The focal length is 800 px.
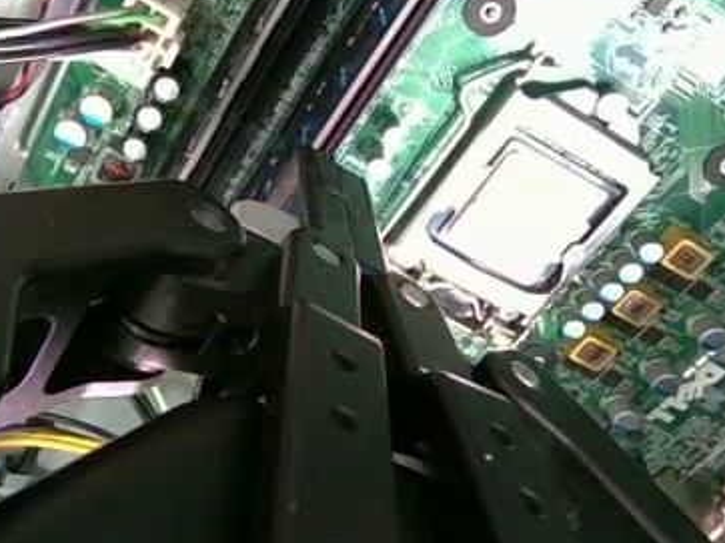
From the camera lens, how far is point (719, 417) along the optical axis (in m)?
0.260

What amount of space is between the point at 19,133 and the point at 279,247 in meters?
0.114

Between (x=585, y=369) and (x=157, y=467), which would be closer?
(x=157, y=467)

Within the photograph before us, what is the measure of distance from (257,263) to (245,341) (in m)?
0.014

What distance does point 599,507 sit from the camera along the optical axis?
0.351ft

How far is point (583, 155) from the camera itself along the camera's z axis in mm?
203

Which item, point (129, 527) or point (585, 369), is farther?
point (585, 369)

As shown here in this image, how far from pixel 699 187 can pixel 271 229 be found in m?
0.131

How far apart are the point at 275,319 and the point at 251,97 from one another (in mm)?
98

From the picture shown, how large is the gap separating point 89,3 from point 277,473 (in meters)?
0.148

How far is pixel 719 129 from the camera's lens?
0.680ft

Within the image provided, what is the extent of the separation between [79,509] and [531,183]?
16.2cm

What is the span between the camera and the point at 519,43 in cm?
19.2

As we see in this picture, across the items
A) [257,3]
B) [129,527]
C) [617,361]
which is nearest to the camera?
[129,527]

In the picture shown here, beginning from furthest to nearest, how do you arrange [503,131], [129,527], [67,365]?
[503,131] > [67,365] > [129,527]

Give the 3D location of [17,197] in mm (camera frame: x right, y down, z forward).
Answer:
(-43, -9, 93)

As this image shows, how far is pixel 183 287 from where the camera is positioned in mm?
106

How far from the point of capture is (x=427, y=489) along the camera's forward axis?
0.092 meters

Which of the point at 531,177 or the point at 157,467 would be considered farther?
the point at 531,177

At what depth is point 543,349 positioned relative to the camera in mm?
240

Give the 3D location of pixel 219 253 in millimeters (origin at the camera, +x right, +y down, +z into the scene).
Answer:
(-20, -3, 109)

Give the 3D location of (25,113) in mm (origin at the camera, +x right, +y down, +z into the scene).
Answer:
(-90, -42, 201)

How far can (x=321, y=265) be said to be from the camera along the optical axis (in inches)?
4.66
